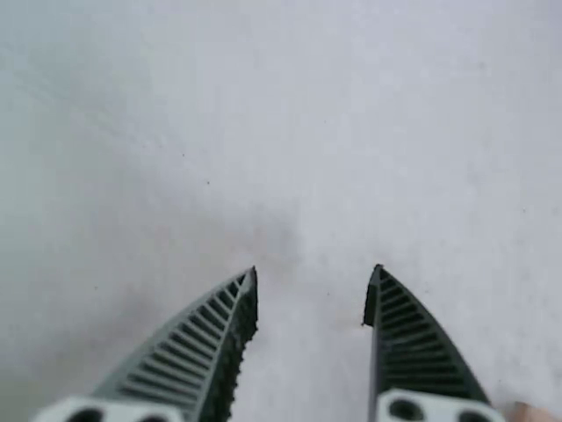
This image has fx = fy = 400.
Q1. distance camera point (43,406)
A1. Approximately 5.3 in.

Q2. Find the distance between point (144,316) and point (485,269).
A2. Approximately 5.3 in.

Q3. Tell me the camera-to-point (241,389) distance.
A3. Approximately 5.6 in.

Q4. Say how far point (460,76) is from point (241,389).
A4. Approximately 6.6 in.

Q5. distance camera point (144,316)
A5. Approximately 5.7 in.

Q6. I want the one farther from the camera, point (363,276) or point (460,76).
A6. Point (460,76).

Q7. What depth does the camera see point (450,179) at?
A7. Approximately 6.8 in.

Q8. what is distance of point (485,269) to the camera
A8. Approximately 6.4 in.

